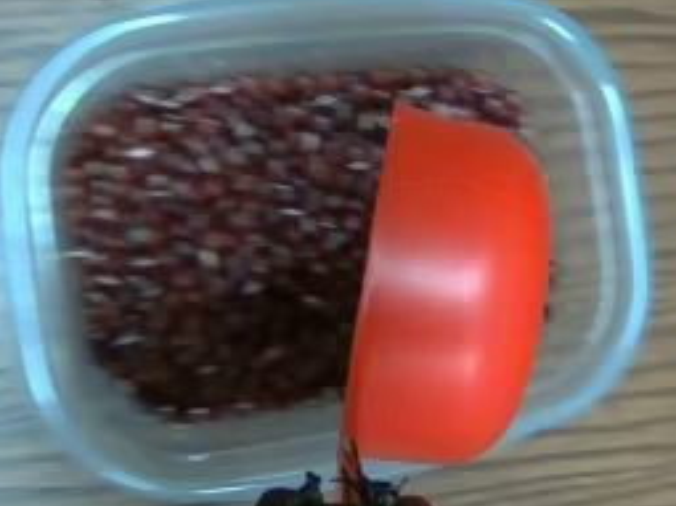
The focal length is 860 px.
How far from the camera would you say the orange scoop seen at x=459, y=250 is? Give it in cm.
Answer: 12.8 cm
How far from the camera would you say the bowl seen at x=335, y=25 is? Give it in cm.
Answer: 21.2 cm
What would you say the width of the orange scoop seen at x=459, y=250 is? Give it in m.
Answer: 0.028 m
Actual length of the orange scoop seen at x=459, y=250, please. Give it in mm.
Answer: 55 mm
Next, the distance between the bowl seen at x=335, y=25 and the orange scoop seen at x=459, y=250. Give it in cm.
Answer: 10.2 cm
